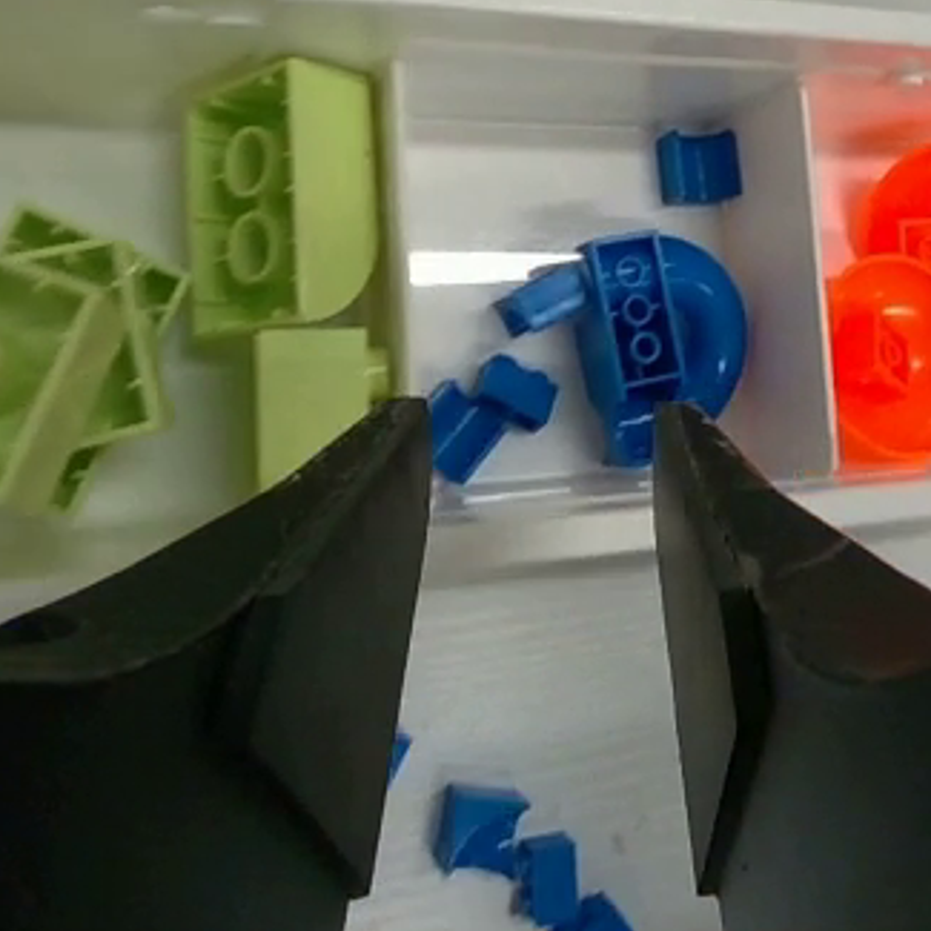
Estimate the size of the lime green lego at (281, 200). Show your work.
Actual size ≈ 4.7 cm
Edges: (276, 62), (287, 322)
Size in the image = √((287 − 276)² + (322 − 62)²) = 260 px
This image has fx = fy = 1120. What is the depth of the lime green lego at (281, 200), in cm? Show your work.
Depth = focal length × actual size ÷ size in the image = 1120 × 4.7 ÷ 260 = 20.2 cm
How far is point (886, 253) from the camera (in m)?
0.260
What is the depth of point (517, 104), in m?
0.235
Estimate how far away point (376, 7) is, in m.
0.186
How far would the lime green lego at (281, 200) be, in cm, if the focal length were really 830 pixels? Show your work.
Depth = focal length × actual size ÷ size in the image = 830 × 4.7 ÷ 260 = 15.0 cm
